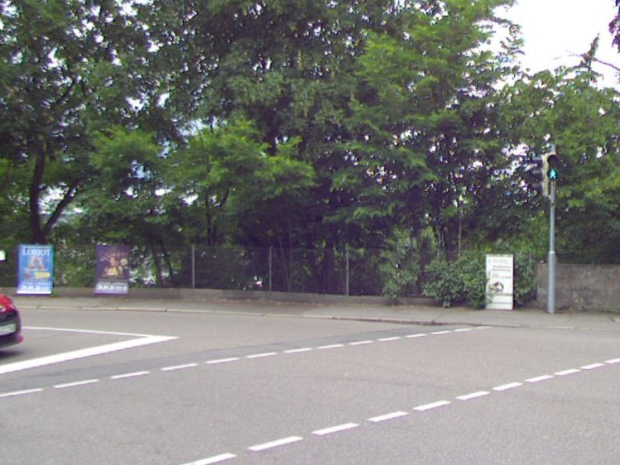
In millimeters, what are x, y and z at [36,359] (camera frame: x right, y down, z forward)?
(-3746, 1687, 11604)

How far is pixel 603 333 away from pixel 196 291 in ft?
33.1

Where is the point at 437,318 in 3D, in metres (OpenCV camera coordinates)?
(2.61, 1.68, 16.51)

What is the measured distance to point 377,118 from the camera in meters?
18.2

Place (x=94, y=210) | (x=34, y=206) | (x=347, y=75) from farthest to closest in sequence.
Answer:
(x=34, y=206) > (x=94, y=210) > (x=347, y=75)

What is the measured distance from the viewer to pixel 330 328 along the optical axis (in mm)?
14993

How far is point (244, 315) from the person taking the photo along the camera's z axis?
57.1 ft

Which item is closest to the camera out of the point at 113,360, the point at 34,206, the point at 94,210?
the point at 113,360

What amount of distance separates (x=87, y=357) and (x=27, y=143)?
1313cm

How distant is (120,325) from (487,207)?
29.5ft

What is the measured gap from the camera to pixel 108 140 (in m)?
19.8

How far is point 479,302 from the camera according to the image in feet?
57.8

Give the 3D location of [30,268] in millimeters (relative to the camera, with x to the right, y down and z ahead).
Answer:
(-6923, 863, 20988)

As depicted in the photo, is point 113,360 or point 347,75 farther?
point 347,75

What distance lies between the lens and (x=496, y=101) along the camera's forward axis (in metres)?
17.9

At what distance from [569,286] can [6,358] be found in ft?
37.7

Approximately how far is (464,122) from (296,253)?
5.69 m

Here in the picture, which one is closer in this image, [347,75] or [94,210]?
[347,75]

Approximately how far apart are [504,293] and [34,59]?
563 inches

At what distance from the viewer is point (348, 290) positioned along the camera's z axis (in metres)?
22.5

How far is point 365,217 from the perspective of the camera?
1874cm

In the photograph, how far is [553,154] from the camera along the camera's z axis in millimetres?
16859

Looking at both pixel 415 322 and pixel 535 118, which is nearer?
pixel 415 322
